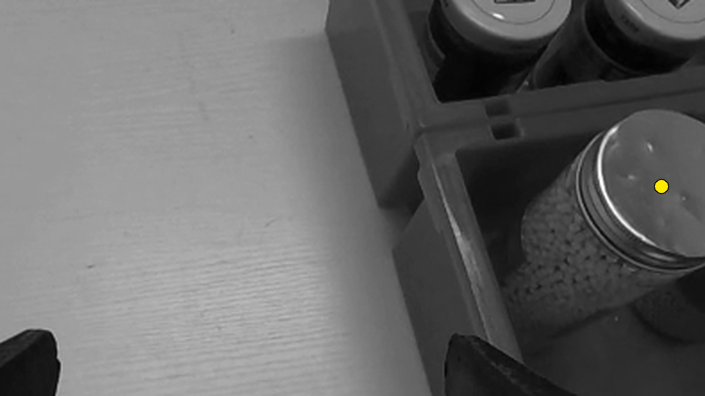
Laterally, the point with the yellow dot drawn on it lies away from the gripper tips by 5.5 in right.
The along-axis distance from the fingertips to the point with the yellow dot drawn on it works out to 3.7 in.
